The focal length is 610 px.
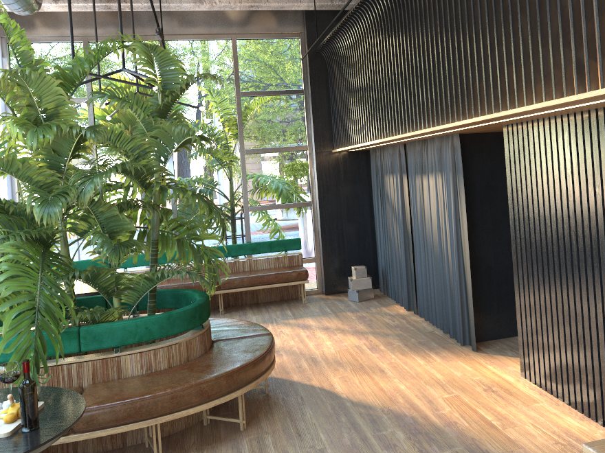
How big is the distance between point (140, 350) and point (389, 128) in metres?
3.16

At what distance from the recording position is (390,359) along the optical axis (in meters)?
5.65

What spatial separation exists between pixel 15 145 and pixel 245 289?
12.8ft

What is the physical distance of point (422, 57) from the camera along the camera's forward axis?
4.93m

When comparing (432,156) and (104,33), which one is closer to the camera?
(432,156)

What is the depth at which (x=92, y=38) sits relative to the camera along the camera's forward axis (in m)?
8.22

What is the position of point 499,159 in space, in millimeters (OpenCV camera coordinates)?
(1924, -650, 5796)

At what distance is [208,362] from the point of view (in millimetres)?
4510

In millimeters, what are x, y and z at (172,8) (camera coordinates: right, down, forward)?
(-1660, -2774, 7734)

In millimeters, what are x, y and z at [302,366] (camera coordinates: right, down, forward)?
(14, 1269, 5740)

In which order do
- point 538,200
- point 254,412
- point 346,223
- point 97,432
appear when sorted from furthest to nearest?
point 346,223 → point 254,412 → point 538,200 → point 97,432

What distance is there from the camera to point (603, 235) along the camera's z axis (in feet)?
11.9

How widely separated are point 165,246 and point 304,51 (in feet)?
13.7

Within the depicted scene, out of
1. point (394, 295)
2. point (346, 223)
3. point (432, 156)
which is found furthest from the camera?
point (346, 223)

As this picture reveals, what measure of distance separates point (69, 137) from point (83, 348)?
1.50m

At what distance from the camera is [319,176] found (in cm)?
866

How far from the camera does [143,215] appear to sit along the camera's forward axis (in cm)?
541

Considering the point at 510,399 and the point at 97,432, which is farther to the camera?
the point at 510,399

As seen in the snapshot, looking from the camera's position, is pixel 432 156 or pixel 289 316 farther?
pixel 289 316

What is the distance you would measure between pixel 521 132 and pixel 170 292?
3208 mm

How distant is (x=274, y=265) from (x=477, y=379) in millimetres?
4244

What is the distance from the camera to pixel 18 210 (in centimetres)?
469

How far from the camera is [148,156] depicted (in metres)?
5.14
